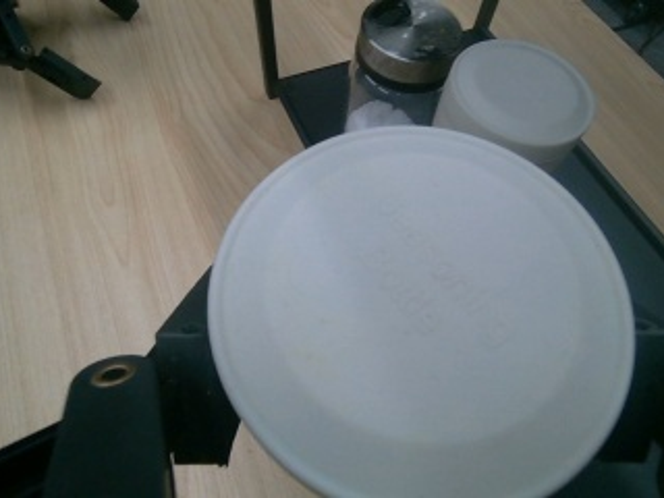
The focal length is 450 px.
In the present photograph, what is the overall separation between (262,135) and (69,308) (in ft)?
0.562

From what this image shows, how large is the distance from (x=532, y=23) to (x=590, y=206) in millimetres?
210

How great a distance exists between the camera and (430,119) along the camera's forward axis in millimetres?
254

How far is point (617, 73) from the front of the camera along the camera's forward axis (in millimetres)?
392

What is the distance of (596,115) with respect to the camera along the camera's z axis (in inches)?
14.36

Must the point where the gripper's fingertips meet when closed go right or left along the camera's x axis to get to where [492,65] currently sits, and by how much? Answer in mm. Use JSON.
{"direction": "right", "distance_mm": 49}

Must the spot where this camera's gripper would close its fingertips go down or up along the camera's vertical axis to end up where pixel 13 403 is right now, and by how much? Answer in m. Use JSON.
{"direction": "down", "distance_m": 0.073}

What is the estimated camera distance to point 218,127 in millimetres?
338

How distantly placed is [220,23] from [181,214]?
7.68 inches

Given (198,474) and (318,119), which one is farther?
(318,119)

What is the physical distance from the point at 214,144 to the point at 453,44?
7.19 inches

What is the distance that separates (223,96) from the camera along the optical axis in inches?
13.91

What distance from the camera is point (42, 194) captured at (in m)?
0.304

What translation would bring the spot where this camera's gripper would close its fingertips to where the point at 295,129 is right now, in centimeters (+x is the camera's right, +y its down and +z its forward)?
(-4.0, -9.8, 22.7)

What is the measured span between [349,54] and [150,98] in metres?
0.165

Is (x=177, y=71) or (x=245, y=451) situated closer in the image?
(x=245, y=451)

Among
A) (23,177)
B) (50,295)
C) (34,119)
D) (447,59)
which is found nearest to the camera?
(447,59)

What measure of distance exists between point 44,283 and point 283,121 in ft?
0.631

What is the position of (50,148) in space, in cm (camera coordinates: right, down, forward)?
(-19.7, -7.1, 32.2)

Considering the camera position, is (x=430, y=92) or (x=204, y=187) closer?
(x=430, y=92)

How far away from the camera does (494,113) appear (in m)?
0.159

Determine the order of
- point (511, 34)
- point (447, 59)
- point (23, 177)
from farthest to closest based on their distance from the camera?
1. point (511, 34)
2. point (23, 177)
3. point (447, 59)

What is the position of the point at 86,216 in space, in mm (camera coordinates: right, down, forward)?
(-160, -21, 297)

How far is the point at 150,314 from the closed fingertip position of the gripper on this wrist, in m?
0.199

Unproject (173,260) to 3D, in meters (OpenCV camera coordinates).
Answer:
(-0.099, 0.007, 0.285)

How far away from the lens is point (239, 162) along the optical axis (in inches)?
12.73

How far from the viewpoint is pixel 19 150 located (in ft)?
1.049
